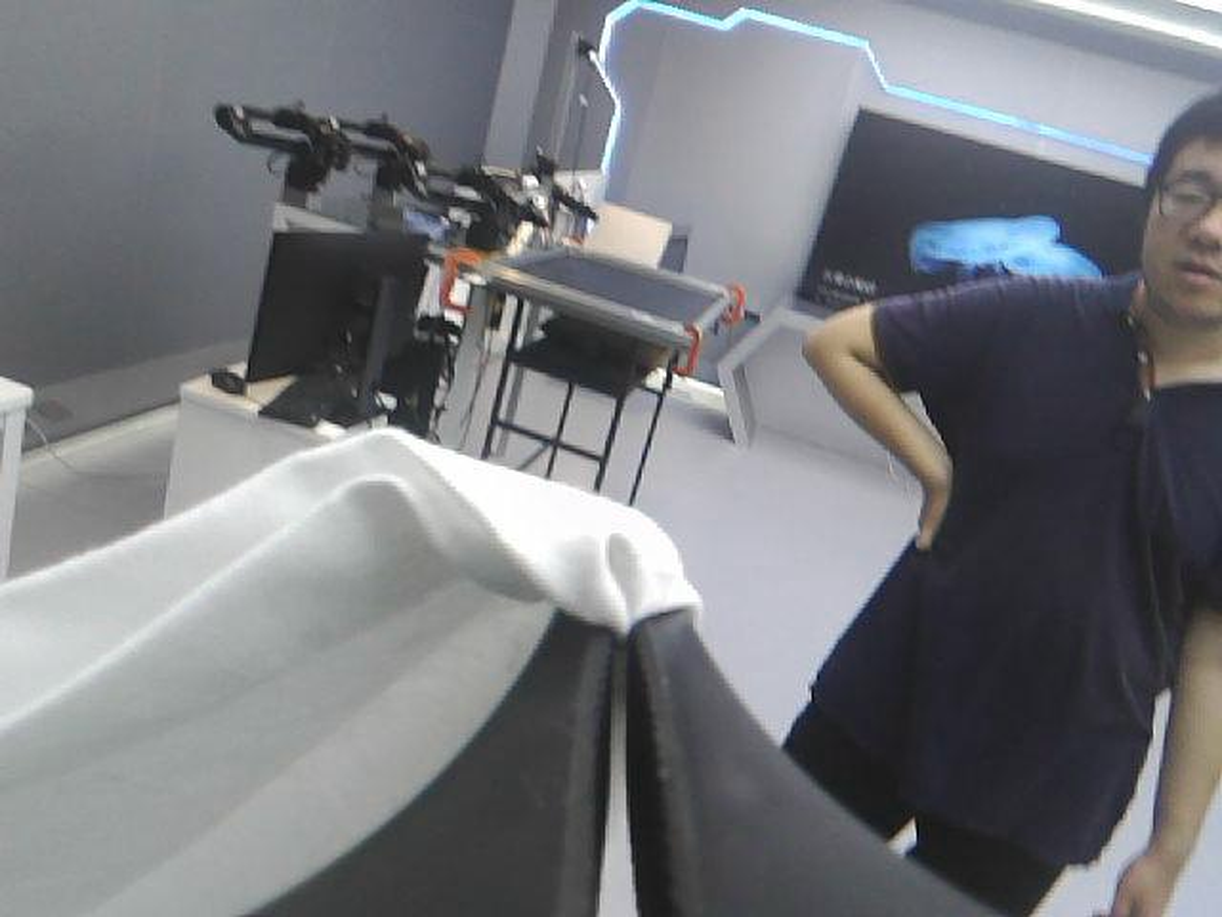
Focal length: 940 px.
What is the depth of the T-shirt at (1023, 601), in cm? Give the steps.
Real size ≈ 73.2 cm
Opposite edges: (985, 834), (1077, 282)
Size in the image = √((1077 - 985)² + (834 - 282)²) = 560 px
Depth = focal length × real size / size in the image = 940 × 73.2 / 560 = 122.9 cm
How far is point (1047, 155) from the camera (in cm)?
434.9
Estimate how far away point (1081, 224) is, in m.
4.343
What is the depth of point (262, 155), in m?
3.306
